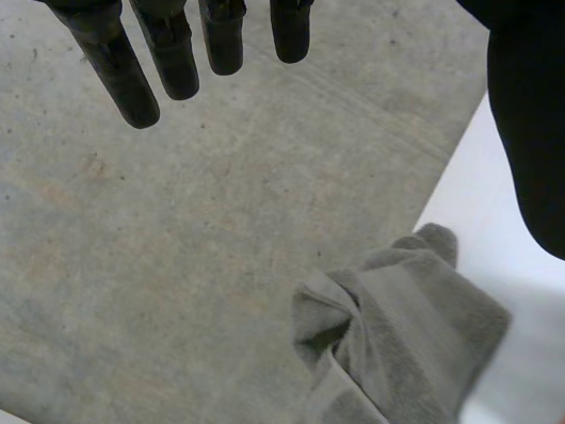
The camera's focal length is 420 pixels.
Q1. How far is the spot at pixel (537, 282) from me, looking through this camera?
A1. Its depth is about 28.7 centimeters.

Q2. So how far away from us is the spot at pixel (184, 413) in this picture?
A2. The spot at pixel (184, 413) sits about 55.5 centimeters away.

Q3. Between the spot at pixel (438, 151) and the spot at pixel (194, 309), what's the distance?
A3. The distance is about 40.0 centimeters.

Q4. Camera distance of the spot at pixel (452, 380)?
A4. 27.9 centimeters from the camera.

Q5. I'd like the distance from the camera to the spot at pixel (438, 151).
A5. The camera is 58.3 centimeters from the spot at pixel (438, 151).

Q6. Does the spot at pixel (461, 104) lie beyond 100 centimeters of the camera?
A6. no

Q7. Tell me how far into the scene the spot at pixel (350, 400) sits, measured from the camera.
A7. Roughly 31.9 centimeters from the viewpoint.

